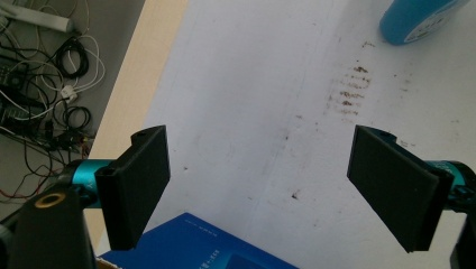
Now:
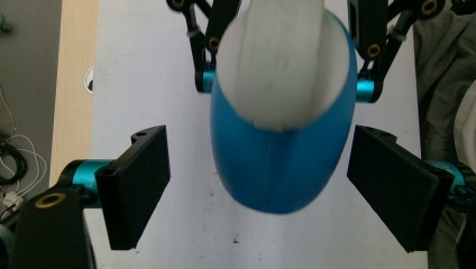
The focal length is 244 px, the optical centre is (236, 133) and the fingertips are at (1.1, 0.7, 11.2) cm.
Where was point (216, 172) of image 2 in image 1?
[299, 115]
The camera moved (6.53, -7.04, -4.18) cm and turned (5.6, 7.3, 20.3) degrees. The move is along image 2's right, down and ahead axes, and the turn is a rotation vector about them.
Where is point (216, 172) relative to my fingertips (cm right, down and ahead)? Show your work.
In image 1: (299, 115)
Lens distortion: small
Corrected for the turn = (299, 115) rotated by (-5.6, -7.3, -20.3) degrees = (261, 124)
Disparity in y = 124 - 172 = -48 px
Pixels from centre = 124 - 133 = -9 px
Depth = (focal length · move down - pixels from centre · move ahead) / disparity = (244 · (-7.04) - (-9) · (-4.18)) / (-48) = (-1717.76 - 37.62) / (-48) = -1755.38 / (-48) = 36.6 cm
Right of the camera = (x - centre x) · depth / focal length = (216 - 236) · 36.6 / 244 = -3.0 cm
Down from the camera = (y - centre y) · depth / focal length = (172 - 133) · 36.6 / 244 = 5.9 cm
From the fingertips = (right, down, depth) - fingertips = (-3.0, 5.9, 36.6) - (1.1, 0.7, 11.2) = (-4.1, 5.2, 25.4) cm
Is that point where the fingertips would close? no
